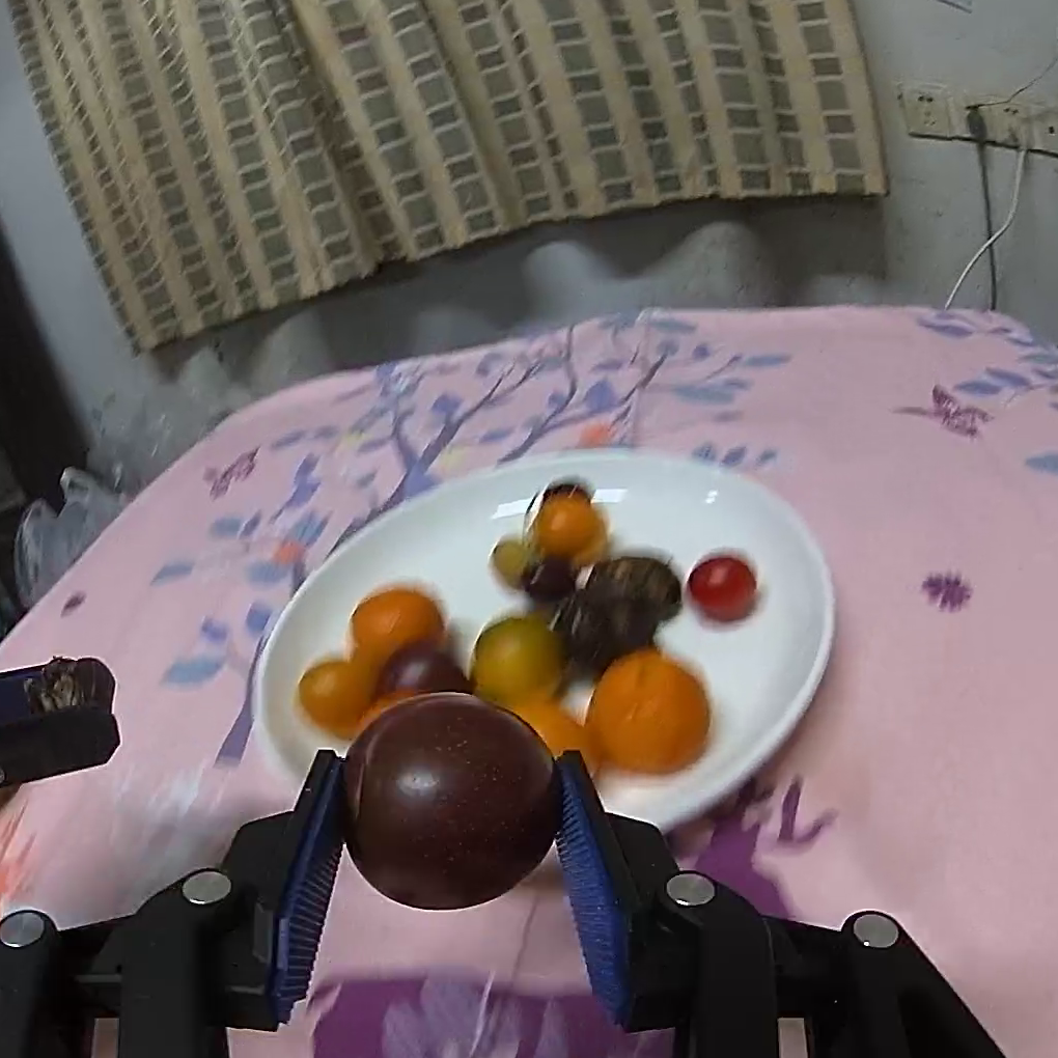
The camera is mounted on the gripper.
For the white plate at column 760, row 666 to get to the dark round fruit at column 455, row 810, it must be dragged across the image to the left.
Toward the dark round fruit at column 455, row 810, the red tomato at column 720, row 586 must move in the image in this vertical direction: down.
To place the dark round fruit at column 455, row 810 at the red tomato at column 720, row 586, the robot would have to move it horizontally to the right in the image.
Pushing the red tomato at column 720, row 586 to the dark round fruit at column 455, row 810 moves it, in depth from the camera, closer
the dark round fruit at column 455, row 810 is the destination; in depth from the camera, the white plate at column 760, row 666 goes closer
